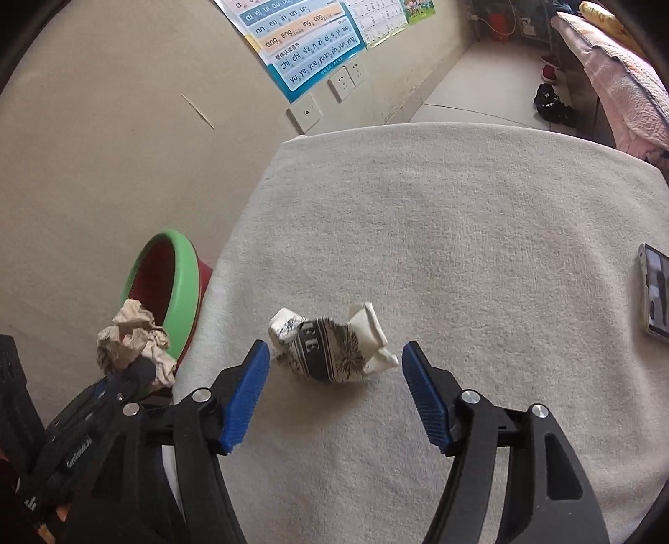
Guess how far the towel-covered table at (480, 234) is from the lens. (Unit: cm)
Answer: 16.1
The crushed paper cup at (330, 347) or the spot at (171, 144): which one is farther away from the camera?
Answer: spot at (171, 144)
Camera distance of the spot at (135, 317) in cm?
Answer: 15.3
